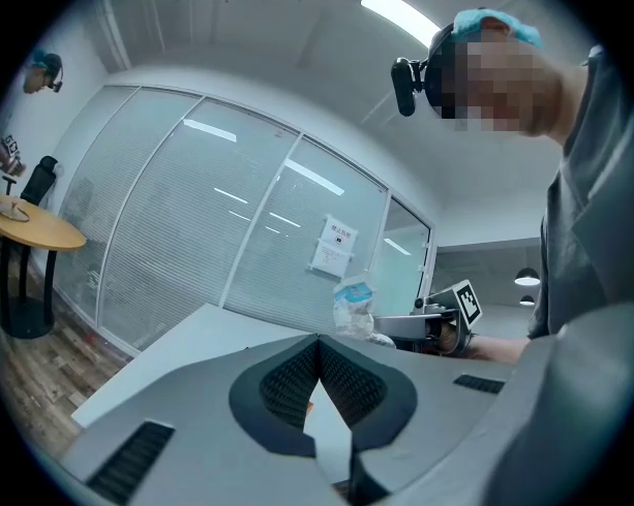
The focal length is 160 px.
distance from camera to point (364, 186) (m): 1.5
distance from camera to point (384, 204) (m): 1.5
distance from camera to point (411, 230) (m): 1.7
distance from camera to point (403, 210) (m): 1.7
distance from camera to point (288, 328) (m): 1.1
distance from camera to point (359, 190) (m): 1.4
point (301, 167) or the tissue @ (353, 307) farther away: point (301, 167)
